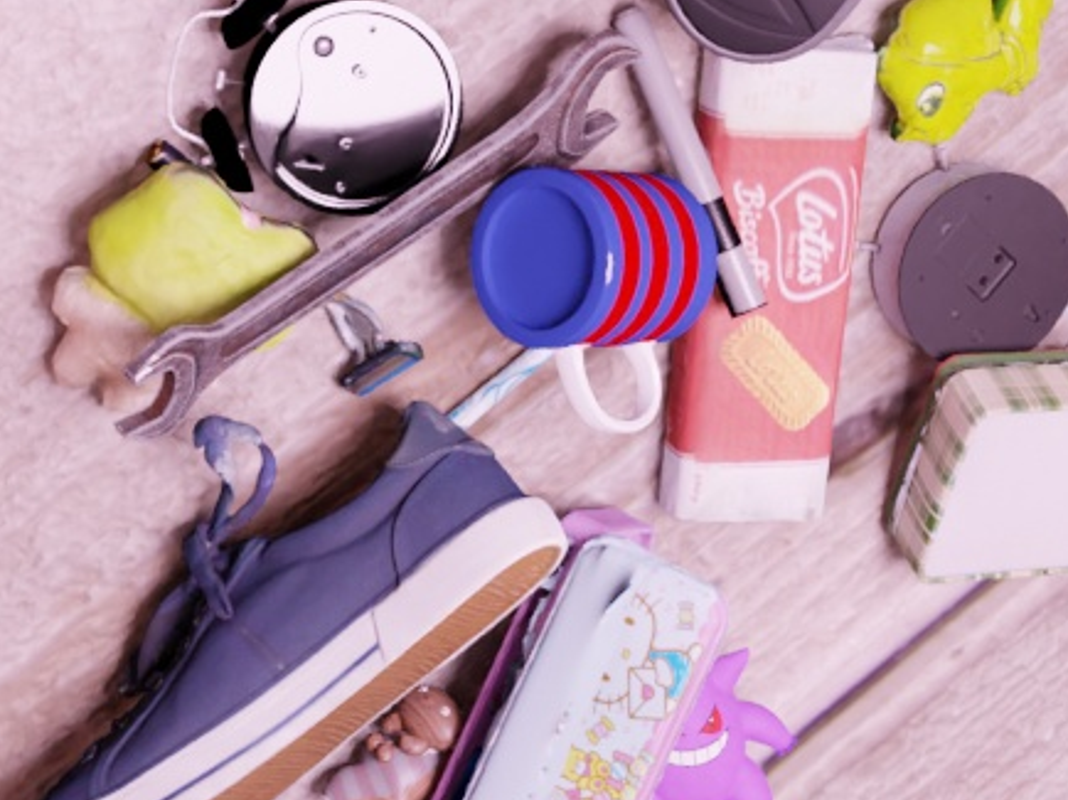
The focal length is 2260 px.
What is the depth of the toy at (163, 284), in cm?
91.9
